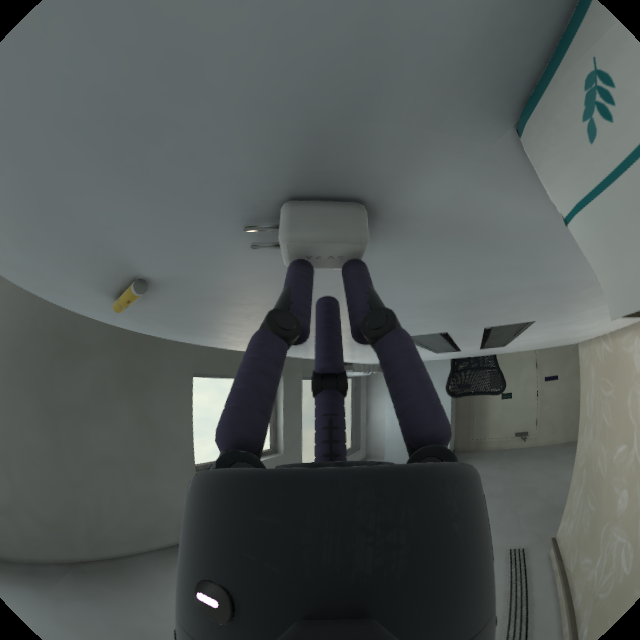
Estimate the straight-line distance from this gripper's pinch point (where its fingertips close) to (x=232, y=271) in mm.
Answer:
109

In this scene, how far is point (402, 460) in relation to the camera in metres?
3.32

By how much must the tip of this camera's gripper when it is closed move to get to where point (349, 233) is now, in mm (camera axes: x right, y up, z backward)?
(9, 26, 19)

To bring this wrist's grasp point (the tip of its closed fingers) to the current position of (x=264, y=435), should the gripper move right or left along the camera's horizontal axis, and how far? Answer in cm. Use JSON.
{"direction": "left", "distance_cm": 1.9}

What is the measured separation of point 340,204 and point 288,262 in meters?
0.04

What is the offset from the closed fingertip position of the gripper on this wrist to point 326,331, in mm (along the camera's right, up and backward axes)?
(-1, -19, 5)

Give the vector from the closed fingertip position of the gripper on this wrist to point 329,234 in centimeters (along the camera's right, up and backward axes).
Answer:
(0.0, 2.5, 1.9)

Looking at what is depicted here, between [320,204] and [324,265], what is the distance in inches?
1.36

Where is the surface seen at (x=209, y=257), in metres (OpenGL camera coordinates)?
(-0.082, 0.046, -0.174)

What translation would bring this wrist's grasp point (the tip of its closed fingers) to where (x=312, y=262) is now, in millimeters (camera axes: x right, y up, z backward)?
(-8, 18, -4)

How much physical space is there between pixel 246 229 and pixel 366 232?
58 mm

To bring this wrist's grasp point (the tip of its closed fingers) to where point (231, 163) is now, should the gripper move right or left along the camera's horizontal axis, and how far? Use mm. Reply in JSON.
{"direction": "left", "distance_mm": 41}

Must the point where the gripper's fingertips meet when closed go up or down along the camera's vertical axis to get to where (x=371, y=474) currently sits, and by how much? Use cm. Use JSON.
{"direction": "down", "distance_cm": 3.7}

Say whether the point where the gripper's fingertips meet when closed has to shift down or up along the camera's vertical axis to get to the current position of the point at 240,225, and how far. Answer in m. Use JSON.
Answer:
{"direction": "up", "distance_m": 0.042}

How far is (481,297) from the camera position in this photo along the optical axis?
0.26 meters

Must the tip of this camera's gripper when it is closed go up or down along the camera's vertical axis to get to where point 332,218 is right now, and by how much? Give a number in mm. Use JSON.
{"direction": "up", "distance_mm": 34}

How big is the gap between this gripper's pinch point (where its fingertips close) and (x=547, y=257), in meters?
0.19

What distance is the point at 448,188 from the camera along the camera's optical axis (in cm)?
9.9

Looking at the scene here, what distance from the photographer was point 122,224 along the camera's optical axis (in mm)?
117

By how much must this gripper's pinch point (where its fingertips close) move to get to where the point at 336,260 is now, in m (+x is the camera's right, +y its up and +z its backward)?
(0.004, 0.018, -0.001)
